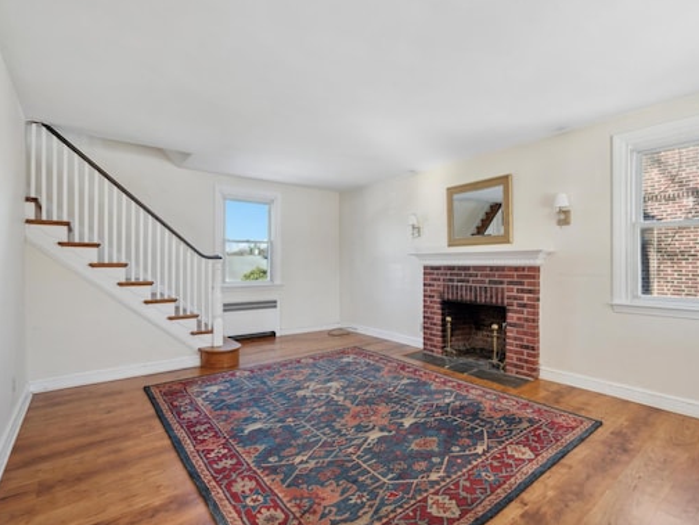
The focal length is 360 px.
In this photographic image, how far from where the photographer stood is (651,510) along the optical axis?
1.61 metres

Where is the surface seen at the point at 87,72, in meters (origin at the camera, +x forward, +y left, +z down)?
(2.79, 1.83, -1.34)

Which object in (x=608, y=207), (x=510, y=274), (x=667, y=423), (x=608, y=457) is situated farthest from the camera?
(x=510, y=274)

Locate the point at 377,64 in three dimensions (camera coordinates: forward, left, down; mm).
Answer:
(2432, -198, -1316)

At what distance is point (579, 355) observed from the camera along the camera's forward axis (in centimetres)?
328

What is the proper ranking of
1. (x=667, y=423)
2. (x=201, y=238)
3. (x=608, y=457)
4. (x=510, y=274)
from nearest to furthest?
(x=608, y=457), (x=667, y=423), (x=510, y=274), (x=201, y=238)

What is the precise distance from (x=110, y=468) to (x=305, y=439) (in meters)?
1.11

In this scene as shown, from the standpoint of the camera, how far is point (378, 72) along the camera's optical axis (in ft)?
8.32

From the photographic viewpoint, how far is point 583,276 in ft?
10.7

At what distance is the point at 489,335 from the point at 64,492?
4.17 meters

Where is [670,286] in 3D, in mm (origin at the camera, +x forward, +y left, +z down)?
(2788, -2694, 198)

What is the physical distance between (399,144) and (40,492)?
12.5ft

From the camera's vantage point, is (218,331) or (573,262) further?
(218,331)

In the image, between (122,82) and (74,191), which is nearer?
(122,82)

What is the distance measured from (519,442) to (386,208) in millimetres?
3994

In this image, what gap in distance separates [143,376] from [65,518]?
94.4 inches

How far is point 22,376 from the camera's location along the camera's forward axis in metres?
3.38

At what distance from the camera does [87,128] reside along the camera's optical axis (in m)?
3.94

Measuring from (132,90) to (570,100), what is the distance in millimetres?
3458

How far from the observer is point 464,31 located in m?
2.03

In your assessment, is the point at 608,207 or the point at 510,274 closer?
the point at 608,207

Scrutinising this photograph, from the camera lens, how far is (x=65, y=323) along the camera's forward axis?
3.79m

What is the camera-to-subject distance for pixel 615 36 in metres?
1.98
